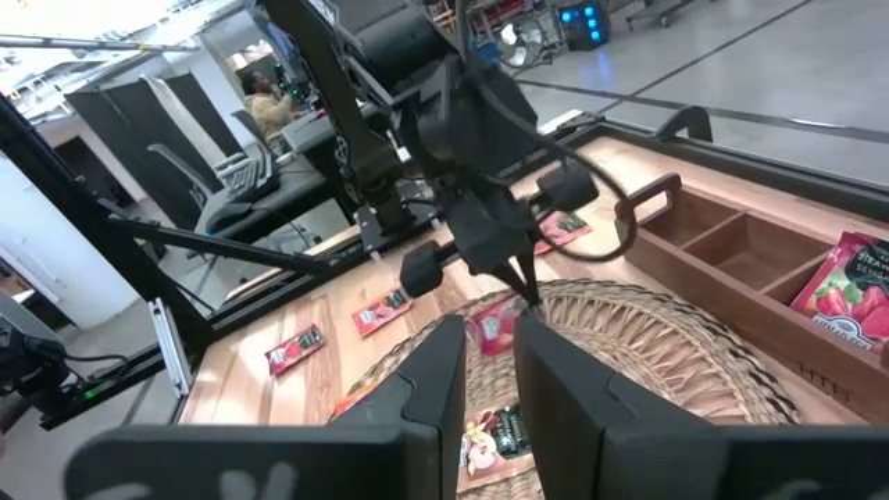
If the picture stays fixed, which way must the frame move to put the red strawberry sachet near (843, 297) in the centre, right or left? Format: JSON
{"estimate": "right"}
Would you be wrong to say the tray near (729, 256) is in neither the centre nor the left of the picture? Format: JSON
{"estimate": "no"}
